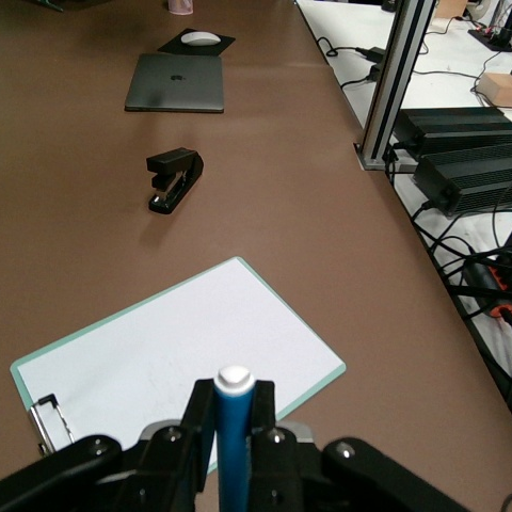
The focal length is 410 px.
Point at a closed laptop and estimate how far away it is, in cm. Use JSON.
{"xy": [177, 83], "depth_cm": 96.9}
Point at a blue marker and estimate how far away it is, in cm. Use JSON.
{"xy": [233, 444], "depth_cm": 14.9}
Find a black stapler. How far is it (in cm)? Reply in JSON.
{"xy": [175, 179], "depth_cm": 66.1}
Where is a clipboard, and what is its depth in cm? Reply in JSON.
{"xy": [177, 358], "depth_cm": 47.0}
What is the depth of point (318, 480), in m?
0.107
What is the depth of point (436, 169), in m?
0.721
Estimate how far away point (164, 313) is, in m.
0.514
